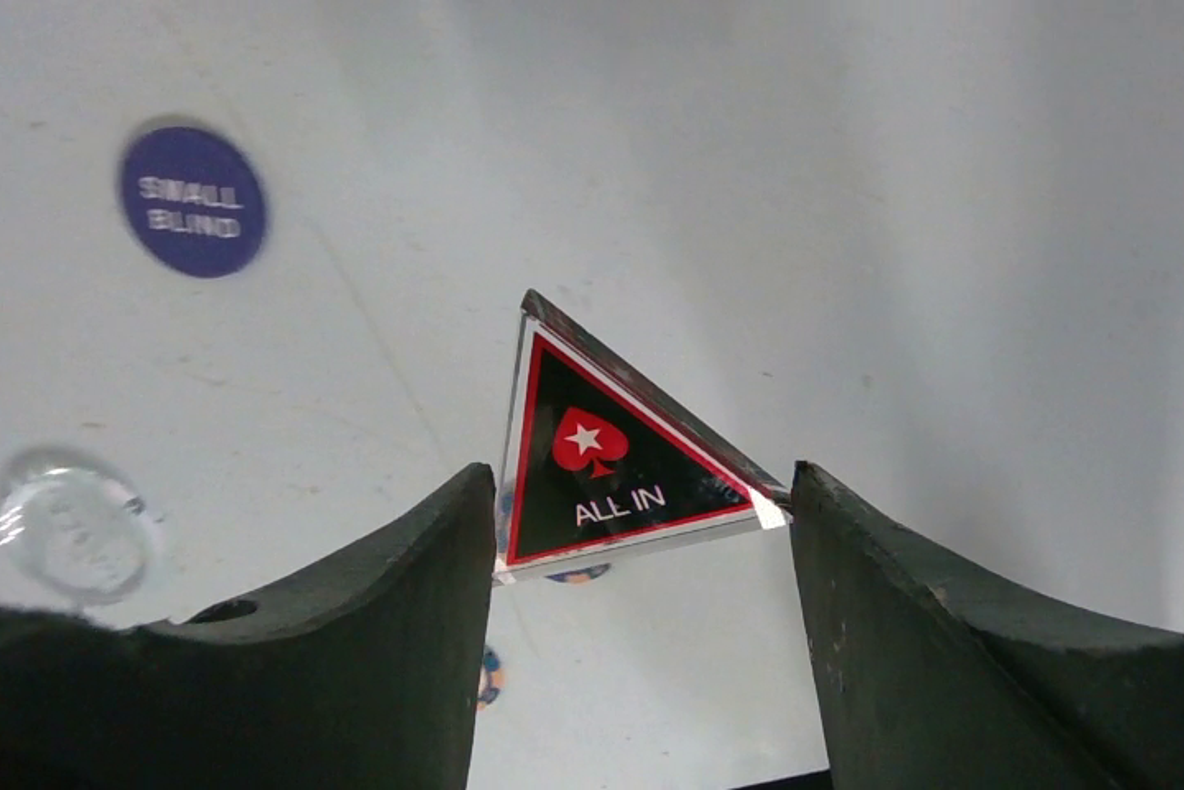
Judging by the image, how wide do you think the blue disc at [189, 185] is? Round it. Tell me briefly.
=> Probably around 5 centimeters.
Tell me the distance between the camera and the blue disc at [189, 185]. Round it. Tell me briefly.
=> Estimated at 23 centimeters.
